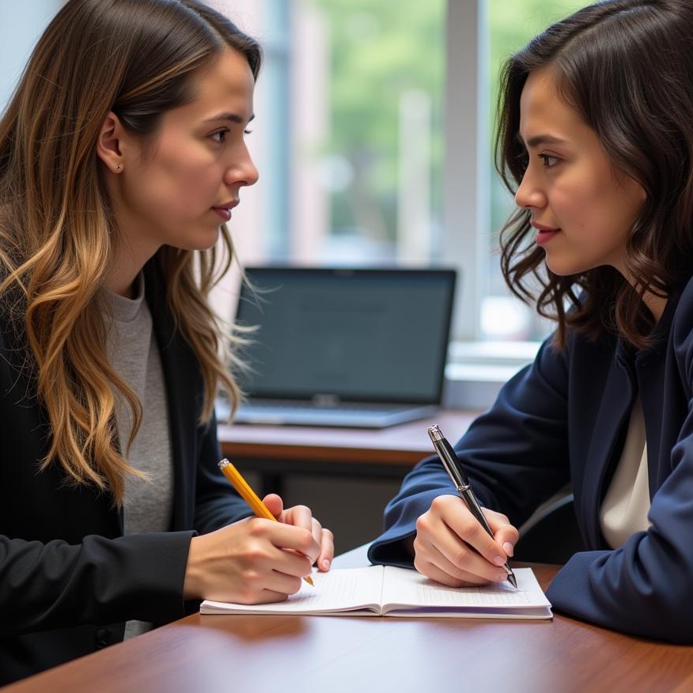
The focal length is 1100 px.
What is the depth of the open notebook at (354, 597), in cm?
110.5
